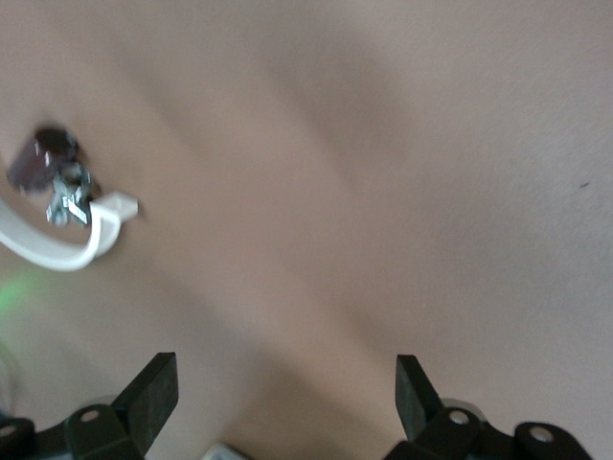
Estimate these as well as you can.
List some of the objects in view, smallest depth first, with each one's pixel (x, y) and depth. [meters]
1. white curved plastic part: [108, 213]; 0.285 m
2. shiny metal part: [73, 186]; 0.295 m

